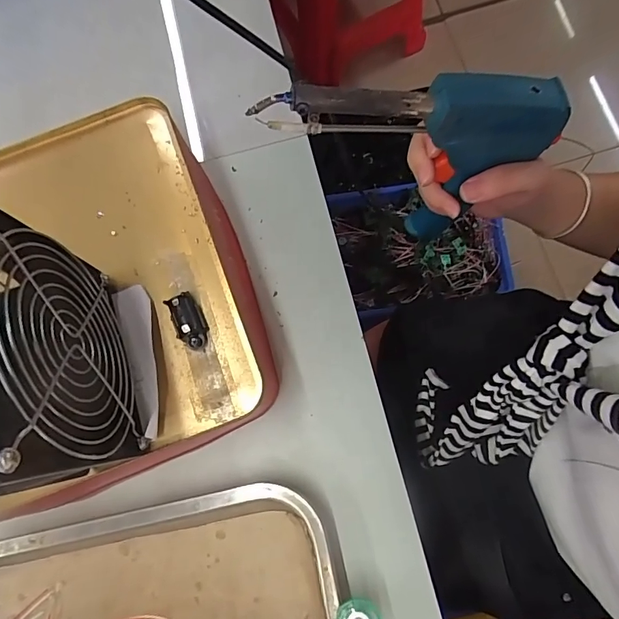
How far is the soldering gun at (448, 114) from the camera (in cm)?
29.8
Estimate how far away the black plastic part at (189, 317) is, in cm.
26.5
